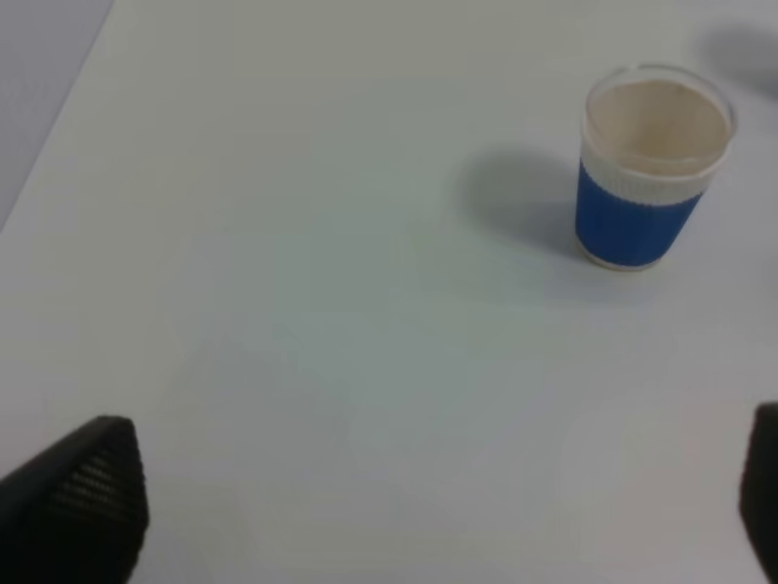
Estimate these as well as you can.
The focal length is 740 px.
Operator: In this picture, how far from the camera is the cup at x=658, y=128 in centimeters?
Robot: 37.3 cm
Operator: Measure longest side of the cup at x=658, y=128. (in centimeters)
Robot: 11.2 cm
